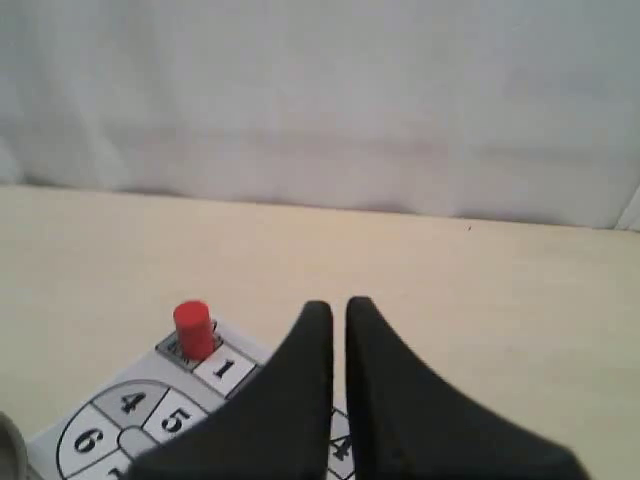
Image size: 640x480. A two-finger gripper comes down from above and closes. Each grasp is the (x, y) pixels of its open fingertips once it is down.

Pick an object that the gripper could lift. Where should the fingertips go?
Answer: [[166, 340], [222, 327]]

